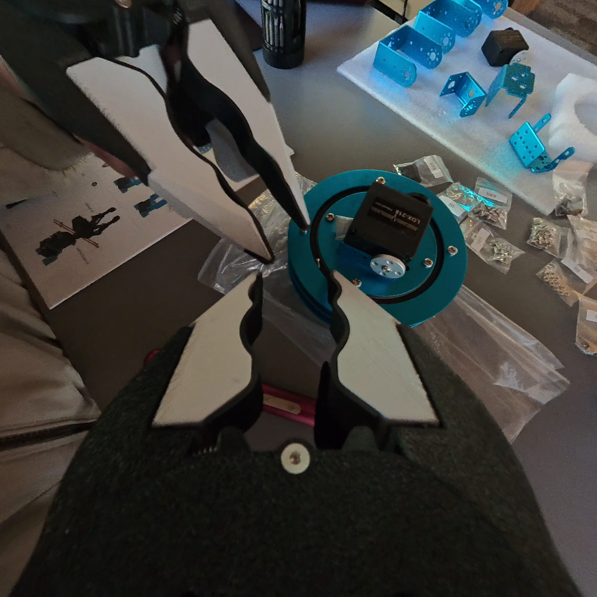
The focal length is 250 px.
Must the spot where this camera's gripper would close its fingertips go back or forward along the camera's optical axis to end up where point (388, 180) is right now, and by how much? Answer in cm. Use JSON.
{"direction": "forward", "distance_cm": 3.3}

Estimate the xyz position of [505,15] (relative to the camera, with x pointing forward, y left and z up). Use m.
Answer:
(0.391, -0.323, 0.442)

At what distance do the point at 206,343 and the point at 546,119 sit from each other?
1.401 feet

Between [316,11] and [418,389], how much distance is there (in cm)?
54.8

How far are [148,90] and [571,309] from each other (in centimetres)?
36.0

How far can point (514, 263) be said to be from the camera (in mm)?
252

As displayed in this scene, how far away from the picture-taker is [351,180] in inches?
7.24

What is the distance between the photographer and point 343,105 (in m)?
0.315

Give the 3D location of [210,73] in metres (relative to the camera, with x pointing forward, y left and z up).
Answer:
(0.114, 0.040, 0.102)

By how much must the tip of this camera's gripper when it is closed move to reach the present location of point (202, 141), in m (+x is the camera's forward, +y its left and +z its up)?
(0.001, 0.058, 0.081)

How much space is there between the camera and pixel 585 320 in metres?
0.230

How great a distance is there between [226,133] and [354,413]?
15.3 cm

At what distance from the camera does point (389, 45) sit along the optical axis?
1.073 feet

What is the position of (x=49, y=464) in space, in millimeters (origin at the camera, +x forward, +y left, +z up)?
(159, 158, -105)

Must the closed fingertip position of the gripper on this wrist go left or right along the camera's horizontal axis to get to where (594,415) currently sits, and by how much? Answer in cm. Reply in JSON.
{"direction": "right", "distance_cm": 24.7}

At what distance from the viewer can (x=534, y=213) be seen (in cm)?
27.3

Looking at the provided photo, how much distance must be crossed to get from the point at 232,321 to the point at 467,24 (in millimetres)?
536

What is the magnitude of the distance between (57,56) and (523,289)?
0.348 meters

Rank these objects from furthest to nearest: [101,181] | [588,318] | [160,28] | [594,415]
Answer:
[101,181]
[588,318]
[594,415]
[160,28]

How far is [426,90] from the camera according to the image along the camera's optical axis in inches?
12.70

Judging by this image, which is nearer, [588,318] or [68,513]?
[68,513]

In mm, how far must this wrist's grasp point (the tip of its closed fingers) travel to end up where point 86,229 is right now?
234

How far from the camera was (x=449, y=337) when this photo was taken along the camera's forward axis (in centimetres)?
22.4

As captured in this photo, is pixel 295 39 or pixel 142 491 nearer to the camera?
pixel 142 491

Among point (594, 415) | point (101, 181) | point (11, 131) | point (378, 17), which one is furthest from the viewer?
point (378, 17)

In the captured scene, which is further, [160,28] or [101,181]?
[101,181]

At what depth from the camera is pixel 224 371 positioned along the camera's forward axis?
75 mm
